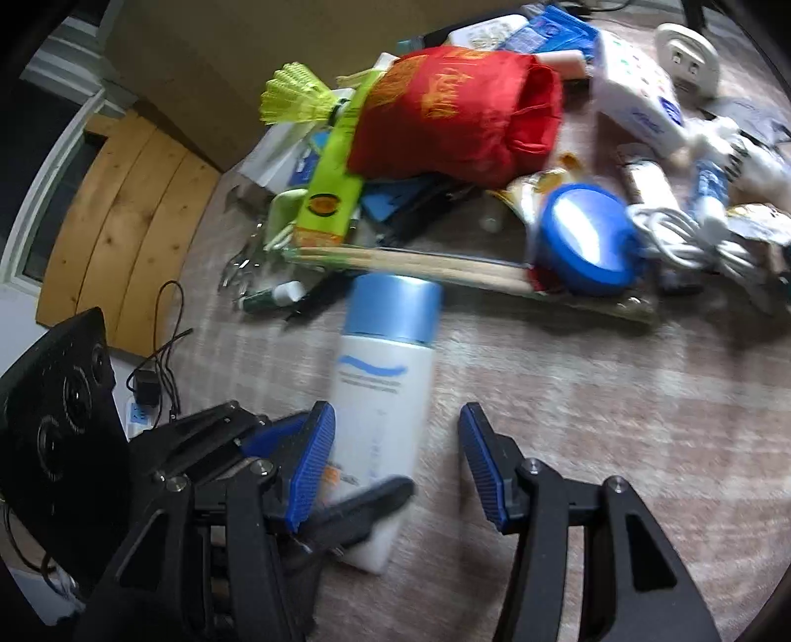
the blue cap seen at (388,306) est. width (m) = 0.027
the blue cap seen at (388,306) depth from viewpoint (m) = 0.125
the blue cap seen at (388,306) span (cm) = 4.0
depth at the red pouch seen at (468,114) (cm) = 10.6
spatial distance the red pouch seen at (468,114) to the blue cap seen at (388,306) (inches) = 3.7
